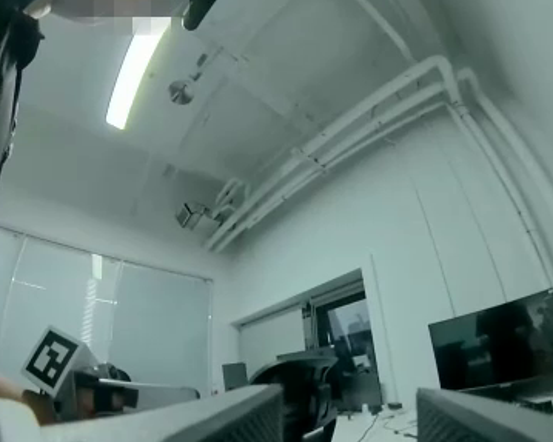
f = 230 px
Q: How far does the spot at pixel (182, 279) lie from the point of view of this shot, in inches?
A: 115.8 in
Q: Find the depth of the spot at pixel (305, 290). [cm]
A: 200.0 cm
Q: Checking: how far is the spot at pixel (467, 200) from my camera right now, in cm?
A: 114.3 cm
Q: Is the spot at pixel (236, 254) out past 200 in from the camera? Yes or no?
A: no
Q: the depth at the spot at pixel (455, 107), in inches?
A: 53.6 in
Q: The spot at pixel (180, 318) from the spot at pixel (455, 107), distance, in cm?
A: 341.1 cm
